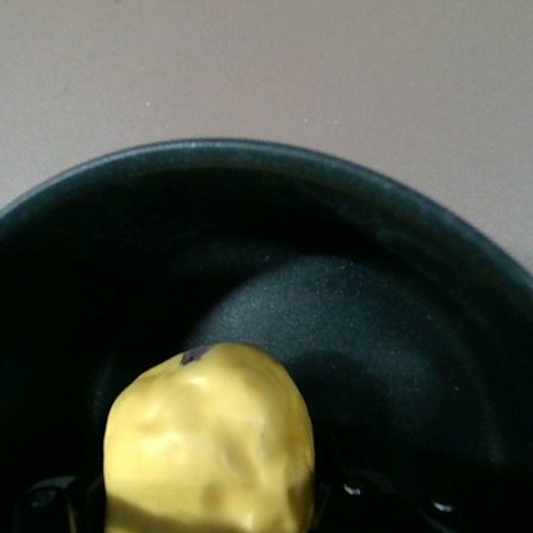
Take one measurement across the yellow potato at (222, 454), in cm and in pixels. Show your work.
Actual span ≈ 5.7 cm
Opposite edges: (103, 454), (314, 454)
Span in pixels = 314 - 103 = 211 px
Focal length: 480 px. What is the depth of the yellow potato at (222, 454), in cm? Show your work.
Depth = focal length · actual span / span in pixels = 480 · 5.7 / 211 = 13.0 cm
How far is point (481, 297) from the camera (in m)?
0.101
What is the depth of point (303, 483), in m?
0.124
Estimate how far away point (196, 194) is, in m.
0.120
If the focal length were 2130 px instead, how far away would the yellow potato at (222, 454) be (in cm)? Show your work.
Depth = focal length · actual span / span in pixels = 2130 · 5.7 / 211 = 57.5 cm
